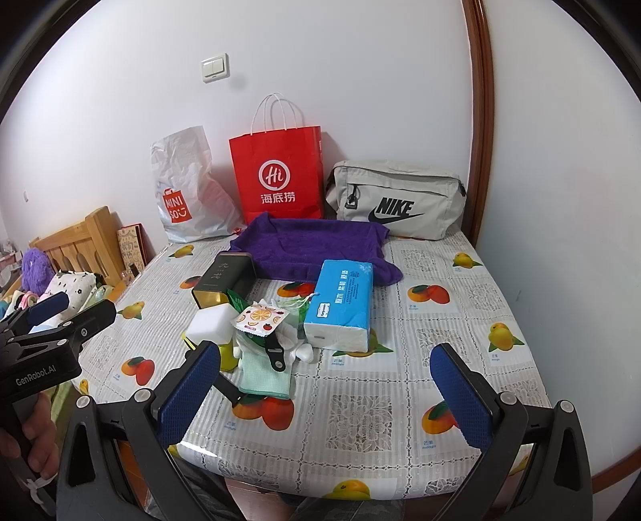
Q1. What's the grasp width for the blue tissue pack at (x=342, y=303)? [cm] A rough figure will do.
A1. About 9 cm.

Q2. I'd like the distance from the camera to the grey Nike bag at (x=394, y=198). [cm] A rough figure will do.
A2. 57 cm, roughly.

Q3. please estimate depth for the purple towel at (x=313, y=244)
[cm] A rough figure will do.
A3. 60 cm or so.

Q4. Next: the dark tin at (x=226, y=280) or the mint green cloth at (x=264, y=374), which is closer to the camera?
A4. The mint green cloth is the nearer one.

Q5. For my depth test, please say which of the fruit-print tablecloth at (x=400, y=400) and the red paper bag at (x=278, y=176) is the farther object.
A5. The red paper bag, by depth.

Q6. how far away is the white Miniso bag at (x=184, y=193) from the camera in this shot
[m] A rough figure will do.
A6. 0.54 m, roughly.

